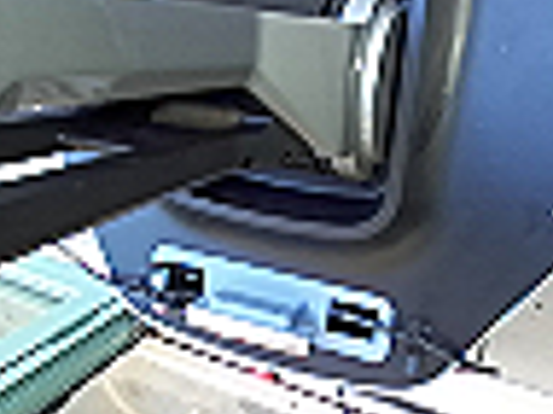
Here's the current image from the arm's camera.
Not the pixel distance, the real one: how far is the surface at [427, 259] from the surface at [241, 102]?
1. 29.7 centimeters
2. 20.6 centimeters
2.

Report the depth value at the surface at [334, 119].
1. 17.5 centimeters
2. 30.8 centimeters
2.

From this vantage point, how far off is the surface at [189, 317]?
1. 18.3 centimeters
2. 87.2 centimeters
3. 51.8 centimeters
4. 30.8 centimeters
3.

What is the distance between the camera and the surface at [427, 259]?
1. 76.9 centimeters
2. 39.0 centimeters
2.

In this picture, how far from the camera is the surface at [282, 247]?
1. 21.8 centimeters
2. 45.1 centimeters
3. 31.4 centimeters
2.

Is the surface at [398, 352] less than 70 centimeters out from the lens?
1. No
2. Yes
2.

